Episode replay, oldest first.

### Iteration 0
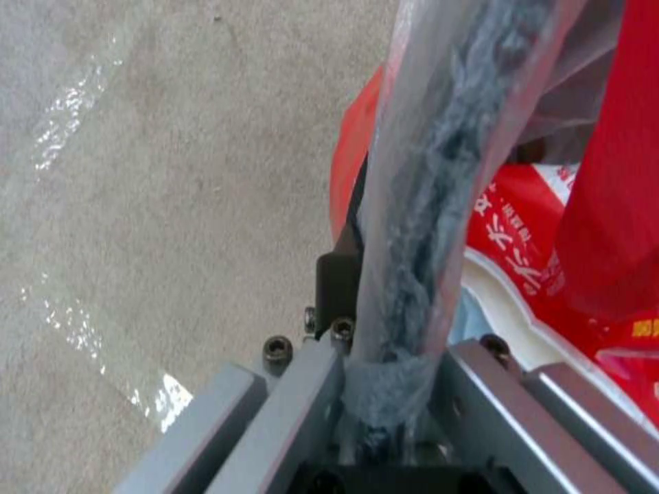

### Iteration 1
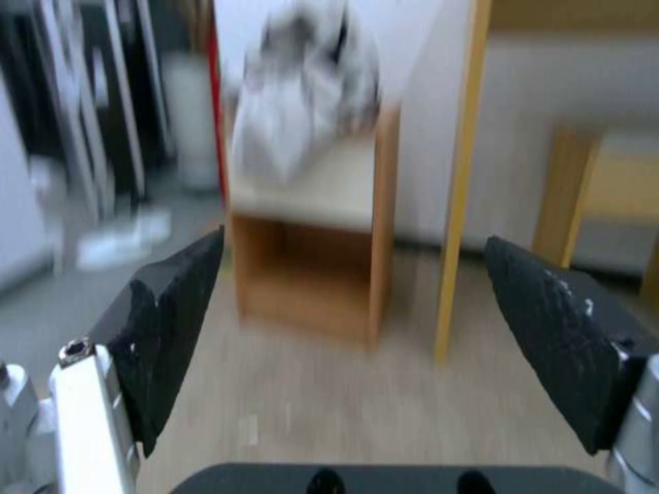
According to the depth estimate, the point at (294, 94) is 71.2 centimetres from the camera.
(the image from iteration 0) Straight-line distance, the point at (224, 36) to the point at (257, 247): 22.7 centimetres.
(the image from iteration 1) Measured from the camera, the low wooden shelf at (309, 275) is 99.6 centimetres away.
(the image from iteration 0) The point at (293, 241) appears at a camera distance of 43.4 centimetres.
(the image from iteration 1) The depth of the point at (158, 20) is 176.9 centimetres.
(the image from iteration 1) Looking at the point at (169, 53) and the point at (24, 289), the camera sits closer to the point at (24, 289).
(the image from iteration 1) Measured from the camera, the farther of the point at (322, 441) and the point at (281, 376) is the point at (281, 376).
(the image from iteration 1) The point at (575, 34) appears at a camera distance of 88.4 centimetres.
